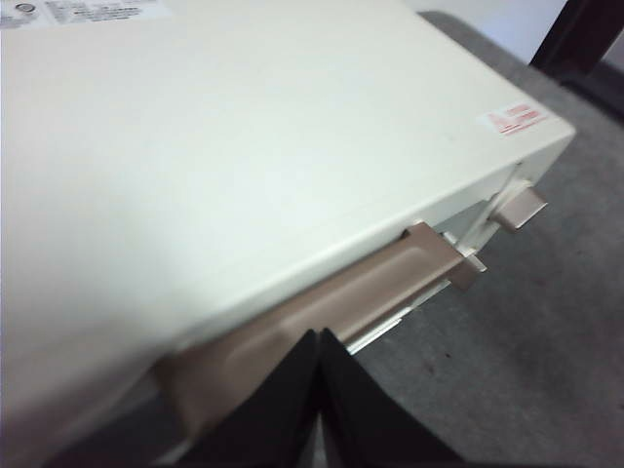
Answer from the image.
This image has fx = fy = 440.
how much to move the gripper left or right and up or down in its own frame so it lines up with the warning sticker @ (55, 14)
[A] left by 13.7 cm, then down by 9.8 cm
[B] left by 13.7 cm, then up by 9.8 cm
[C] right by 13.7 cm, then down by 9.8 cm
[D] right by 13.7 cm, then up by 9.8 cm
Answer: [B]
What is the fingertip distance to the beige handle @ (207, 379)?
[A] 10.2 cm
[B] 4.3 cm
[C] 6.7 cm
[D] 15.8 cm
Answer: [B]
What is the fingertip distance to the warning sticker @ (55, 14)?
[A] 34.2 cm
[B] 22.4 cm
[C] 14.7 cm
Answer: [B]
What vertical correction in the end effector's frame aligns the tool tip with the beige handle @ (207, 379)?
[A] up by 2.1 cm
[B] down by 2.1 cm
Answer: [B]
